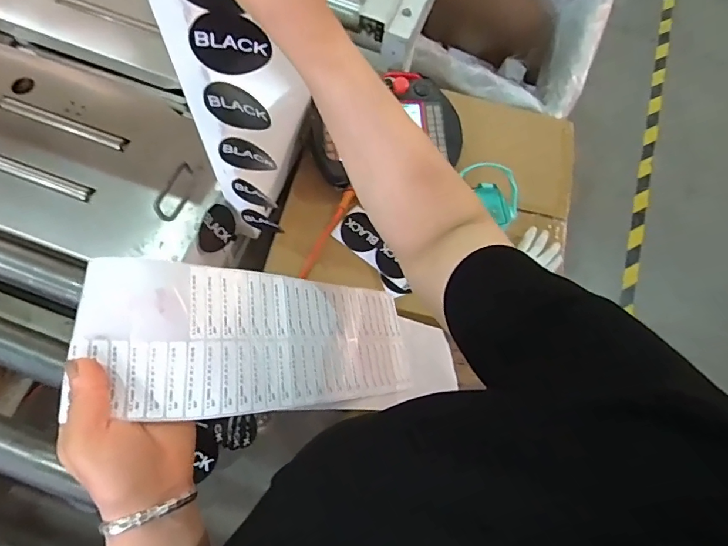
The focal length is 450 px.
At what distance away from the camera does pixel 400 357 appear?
0.48 meters

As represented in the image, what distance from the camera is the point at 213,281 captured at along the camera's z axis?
1.061 feet

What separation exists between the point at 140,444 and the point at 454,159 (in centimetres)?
71.4

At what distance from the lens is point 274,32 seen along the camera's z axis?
0.29m

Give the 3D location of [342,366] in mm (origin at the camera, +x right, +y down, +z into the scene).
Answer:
(-19, 84, 404)

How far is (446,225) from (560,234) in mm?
629

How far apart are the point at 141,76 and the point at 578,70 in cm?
100.6

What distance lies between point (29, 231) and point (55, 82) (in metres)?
0.28

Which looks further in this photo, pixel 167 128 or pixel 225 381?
pixel 167 128

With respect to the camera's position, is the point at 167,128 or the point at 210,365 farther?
the point at 167,128

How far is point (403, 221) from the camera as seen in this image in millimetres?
357

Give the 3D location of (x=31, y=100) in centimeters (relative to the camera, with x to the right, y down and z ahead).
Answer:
(-54.9, -28.5, 74.6)

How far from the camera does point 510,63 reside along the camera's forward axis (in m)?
1.45

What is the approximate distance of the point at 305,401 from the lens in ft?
1.18

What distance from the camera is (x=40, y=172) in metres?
0.69

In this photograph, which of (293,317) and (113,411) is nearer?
(113,411)

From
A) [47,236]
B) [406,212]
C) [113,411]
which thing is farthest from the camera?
[47,236]

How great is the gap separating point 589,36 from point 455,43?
553 mm

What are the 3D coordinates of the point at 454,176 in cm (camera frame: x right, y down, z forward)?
(7.1, -7.6, 35.5)

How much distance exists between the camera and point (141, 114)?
75.1cm

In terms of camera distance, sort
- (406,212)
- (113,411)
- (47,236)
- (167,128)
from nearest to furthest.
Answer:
(113,411) < (406,212) < (47,236) < (167,128)

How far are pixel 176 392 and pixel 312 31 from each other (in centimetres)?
25.4

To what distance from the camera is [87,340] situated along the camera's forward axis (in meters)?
0.29
